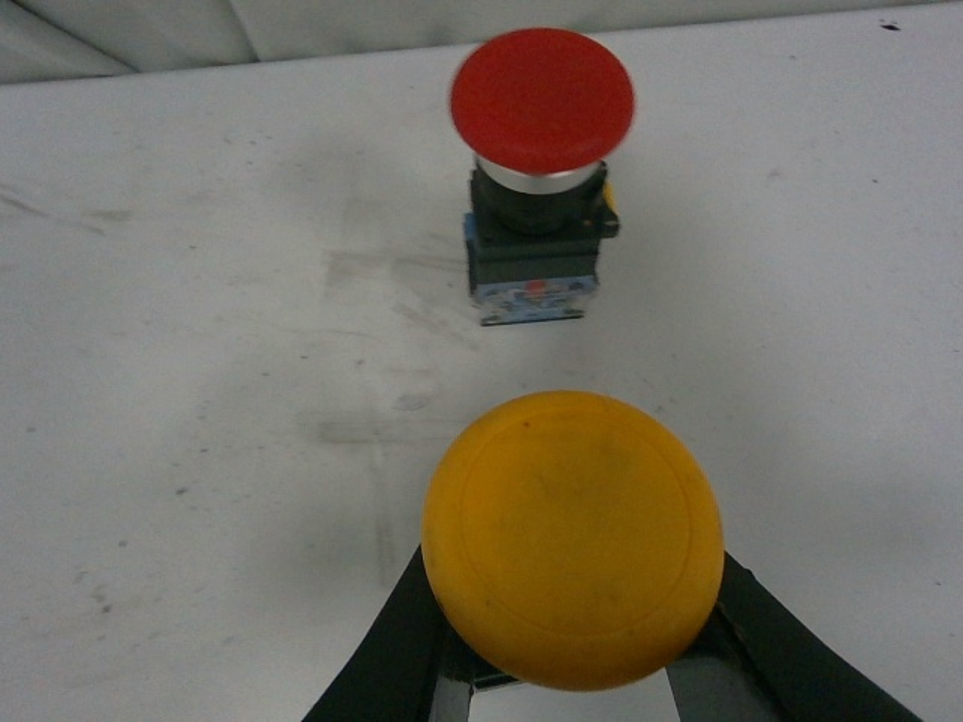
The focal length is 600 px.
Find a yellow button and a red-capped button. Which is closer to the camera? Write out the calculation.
Yellow button: pixel (574, 530), depth ≈ 7.0 cm
Red-capped button: pixel (543, 101), depth ≈ 11.7 cm
Comparison: 7.0 < 11.7
Answer: yellow button
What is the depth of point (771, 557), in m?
0.15
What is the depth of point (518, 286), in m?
0.16
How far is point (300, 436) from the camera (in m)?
0.17
